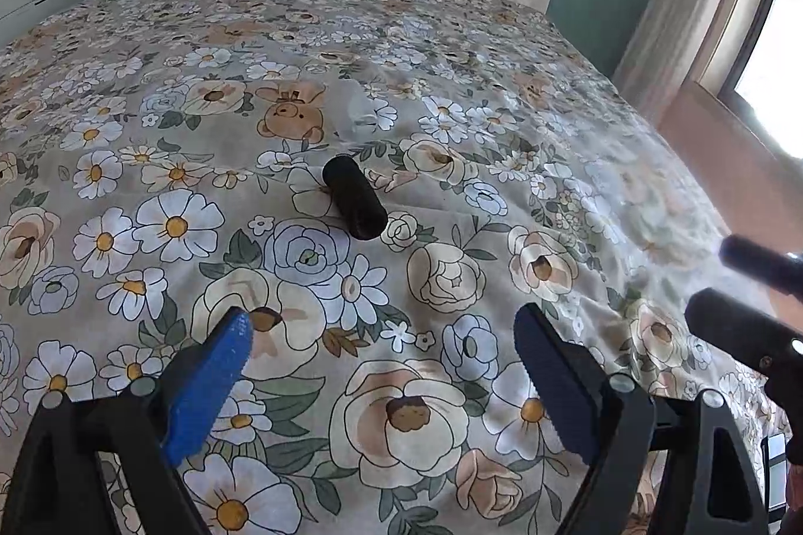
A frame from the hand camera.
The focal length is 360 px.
Prompt: Tell me the distance between the camera and the big flowery bedspread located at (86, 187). Measure in millimetres.
Response: 248

Prompt: Do you know how wide the small black tube is (millimetres)?
Response: 33

Prompt: how far apart the big flowery bedspread located at (86, 187) and the small black tube located at (355, 205)
Measure in millimetres.
Response: 254

